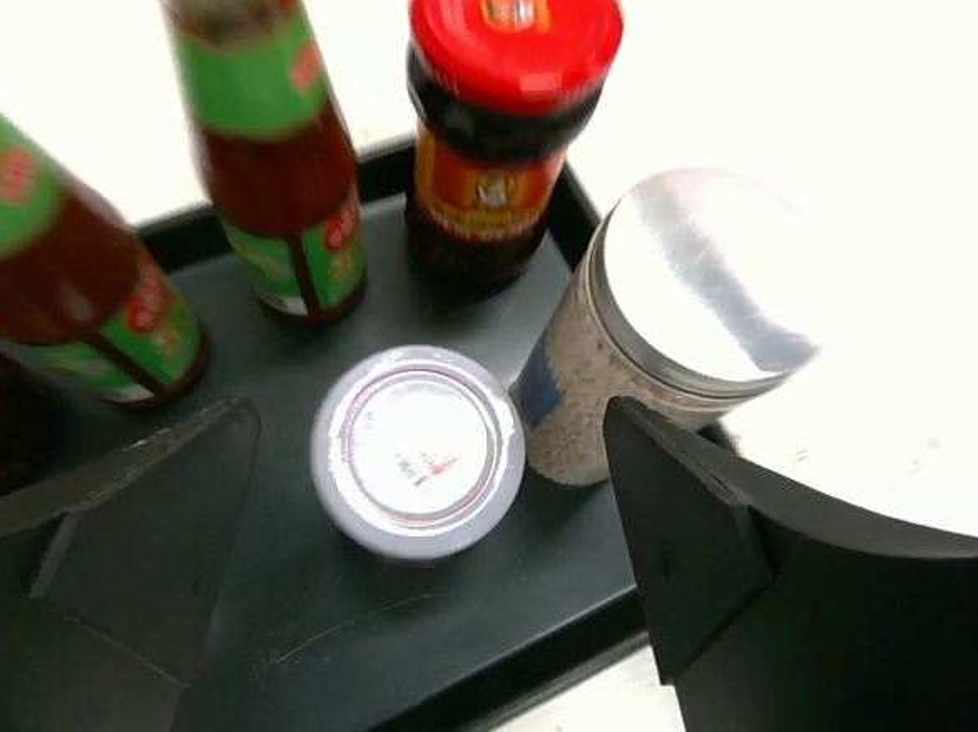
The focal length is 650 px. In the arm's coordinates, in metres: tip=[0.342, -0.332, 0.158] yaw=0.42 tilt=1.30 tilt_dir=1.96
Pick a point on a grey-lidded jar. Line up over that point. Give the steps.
Grey-lidded jar: pixel (415, 453)
Spot straight below the gripper: (417, 454)
Gap right in the picture ≈ -0.001 m
Gap up in the picture ≈ 0.000 m
Picture right, in the arm's axes = (cos(yaw), sin(yaw)) = (cos(0.42), sin(0.42)) = (0.913, 0.408)
Picture up, in the arm's axes = (-sin(yaw), cos(yaw)) = (-0.408, 0.913)
Move = gap right × picture right + gap up × picture up = -0.001 × (0.913, 0.408) + 0.000 × (-0.408, 0.913) = (-0.001, 0.000) m
New position = tip + move = (0.342, -0.332) + (-0.001, 0.000) = (0.341, -0.332) m
Distance to move = √((-0.001)² + 0.000²) = 0.001 m
Lined up before the move (within 0.02 m)? 0.001 < 0.02, so yes
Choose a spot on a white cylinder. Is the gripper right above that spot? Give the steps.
White cylinder: pixel (679, 315)
Spot straight below the gripper: (417, 454)
Gap right in the picture ≈ 0.055 m
Gap up in the picture ≈ 0.019 m
Picture right, in the arm's axes = (cos(yaw), sin(yaw)) = (cos(0.42), sin(0.42)) = (0.913, 0.408)
Picture up, in the arm's axes = (-sin(yaw), cos(yaw)) = (-0.408, 0.913)
Move = gap right × picture right + gap up × picture up = 0.055 × (0.913, 0.408) + 0.019 × (-0.408, 0.913) = (0.042, 0.040) m
New position = tip + move = (0.342, -0.332) + (0.042, 0.040) = (0.384, -0.292) m
Distance to move = √(0.042² + 0.040²) = 0.058 m
Lined up (within 0.02 m)? 0.058 ≥ 0.02, so no
